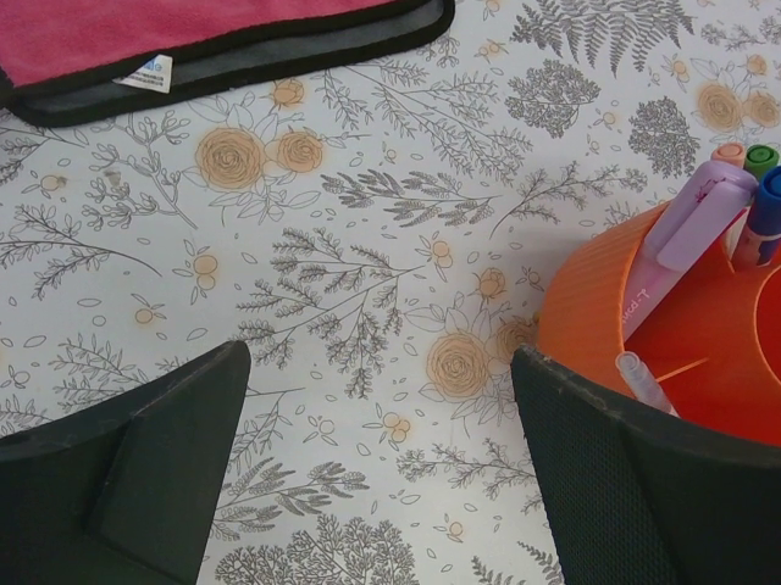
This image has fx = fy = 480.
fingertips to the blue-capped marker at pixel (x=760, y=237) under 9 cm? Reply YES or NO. NO
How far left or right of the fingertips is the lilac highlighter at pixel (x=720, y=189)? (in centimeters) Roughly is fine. Roughly 13 cm right.
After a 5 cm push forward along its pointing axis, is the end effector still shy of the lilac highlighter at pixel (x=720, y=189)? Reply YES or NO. YES
